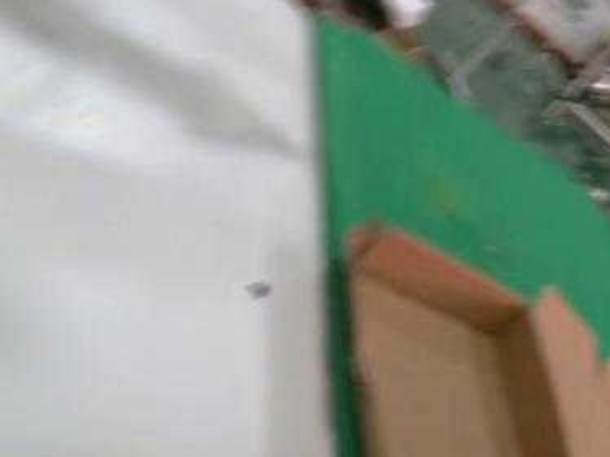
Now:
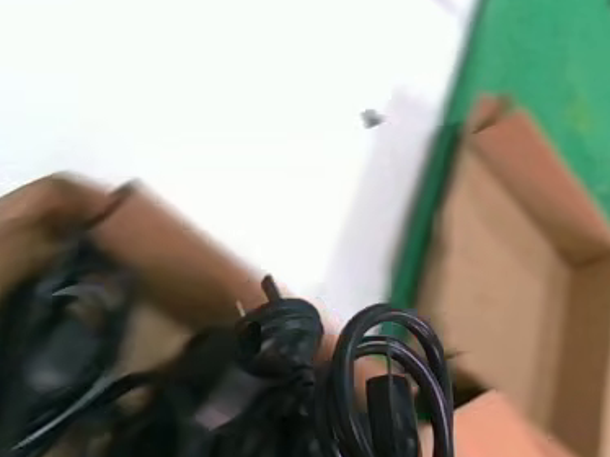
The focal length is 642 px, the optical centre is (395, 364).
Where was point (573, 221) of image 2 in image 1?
[475, 298]
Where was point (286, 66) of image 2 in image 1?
[165, 279]
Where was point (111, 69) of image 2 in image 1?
[6, 362]
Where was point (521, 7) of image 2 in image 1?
[356, 123]
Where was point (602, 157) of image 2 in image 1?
[479, 221]
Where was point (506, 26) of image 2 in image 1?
[350, 147]
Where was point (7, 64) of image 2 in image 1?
out of view
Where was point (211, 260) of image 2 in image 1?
out of view
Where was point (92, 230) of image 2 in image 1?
out of view
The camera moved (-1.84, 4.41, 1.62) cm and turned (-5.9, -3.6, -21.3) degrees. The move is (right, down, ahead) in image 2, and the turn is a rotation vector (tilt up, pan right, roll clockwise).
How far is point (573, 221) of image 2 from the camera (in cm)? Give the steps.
Match in image 1: (475, 298)
Lens distortion: small
Corrected for the turn = (475, 298) rotated by (5.9, 3.6, 21.3) degrees = (548, 273)
Shift in y = 273 - 221 = 52 px
Pixels from centre = 273 - 364 = -91 px
Depth = (focal length * move down - pixels from centre * move ahead) / shift = (642 * 4.41 - (-91) * 1.62) / 52 = (2831.22 - (-147.42)) / 52 = 2978.64 / 52 = 57.3 cm
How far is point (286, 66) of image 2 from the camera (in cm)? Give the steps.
Match in image 1: (165, 279)
Lens distortion: small
Corrected for the turn = (165, 279) rotated by (5.9, 3.6, 21.3) degrees = (262, 143)
Shift in y = 143 - 66 = 77 px
Pixels from centre = 143 - 364 = -221 px
Depth = (focal length * move down - pixels from centre * move ahead) / shift = (642 * 4.41 - (-221) * 1.62) / 77 = (2831.22 - (-358.02)) / 77 = 3189.24 / 77 = 41.4 cm
